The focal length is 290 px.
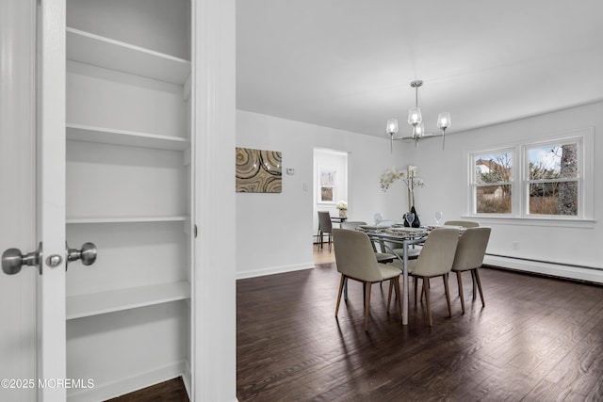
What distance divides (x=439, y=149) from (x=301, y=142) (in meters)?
2.96

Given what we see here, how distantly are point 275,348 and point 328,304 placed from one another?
1.09 m

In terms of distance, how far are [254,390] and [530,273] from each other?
4684mm

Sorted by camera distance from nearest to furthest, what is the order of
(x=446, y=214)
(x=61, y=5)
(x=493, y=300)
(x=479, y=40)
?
(x=61, y=5), (x=479, y=40), (x=493, y=300), (x=446, y=214)

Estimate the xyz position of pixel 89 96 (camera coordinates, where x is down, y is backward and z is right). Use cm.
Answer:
(-52, -144, -106)

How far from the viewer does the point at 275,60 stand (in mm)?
2719

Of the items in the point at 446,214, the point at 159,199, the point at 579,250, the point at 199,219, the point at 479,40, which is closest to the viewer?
the point at 199,219

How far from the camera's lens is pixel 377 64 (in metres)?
2.78

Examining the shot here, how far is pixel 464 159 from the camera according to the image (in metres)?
5.47

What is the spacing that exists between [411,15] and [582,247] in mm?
4251

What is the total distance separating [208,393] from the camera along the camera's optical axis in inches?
54.8

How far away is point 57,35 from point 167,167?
944mm

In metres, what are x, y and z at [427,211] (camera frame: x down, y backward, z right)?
(0.22, -6.08, 2.63)

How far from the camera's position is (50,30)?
771mm

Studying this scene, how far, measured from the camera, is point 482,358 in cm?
203

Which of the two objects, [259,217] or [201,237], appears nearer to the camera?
[201,237]

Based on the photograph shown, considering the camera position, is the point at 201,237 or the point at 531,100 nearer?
the point at 201,237

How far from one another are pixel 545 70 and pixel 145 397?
13.9ft

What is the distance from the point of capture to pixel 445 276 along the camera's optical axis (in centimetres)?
283

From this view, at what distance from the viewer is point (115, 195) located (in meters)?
1.54

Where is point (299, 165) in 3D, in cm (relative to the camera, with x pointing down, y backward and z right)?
(-59, -477, -4)

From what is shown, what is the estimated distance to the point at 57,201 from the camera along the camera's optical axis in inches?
30.6

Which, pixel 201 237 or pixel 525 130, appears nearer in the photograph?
pixel 201 237
